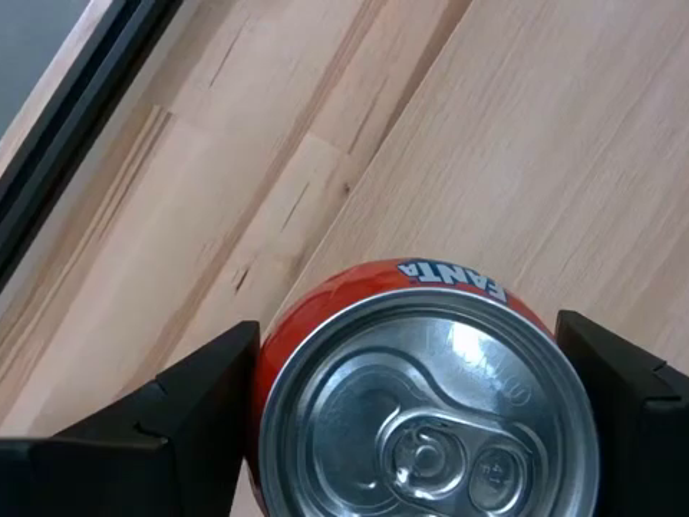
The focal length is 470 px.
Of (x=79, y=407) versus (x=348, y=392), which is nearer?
(x=348, y=392)

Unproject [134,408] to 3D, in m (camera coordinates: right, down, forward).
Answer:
(-0.030, 0.021, 0.065)

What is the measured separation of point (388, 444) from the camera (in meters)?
0.069

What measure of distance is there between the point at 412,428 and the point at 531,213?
159mm

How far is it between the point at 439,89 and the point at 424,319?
162 mm

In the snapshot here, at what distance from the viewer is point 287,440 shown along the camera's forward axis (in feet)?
0.228

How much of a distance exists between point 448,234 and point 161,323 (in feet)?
0.499

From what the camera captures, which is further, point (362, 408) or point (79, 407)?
point (79, 407)

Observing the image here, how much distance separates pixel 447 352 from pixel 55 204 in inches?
9.62

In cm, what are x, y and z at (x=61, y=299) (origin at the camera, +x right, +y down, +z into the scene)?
(-15.0, 2.2, 23.9)

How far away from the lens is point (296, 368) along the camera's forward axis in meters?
0.070

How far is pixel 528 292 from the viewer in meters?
0.202

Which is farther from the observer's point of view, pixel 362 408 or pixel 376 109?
pixel 376 109

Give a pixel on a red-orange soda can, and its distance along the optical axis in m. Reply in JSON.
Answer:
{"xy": [422, 402], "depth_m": 0.070}

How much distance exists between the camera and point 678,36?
21.0cm

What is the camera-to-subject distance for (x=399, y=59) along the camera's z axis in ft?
0.826

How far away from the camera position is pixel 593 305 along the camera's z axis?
202 mm

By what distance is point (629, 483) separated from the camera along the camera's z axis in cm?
6.6
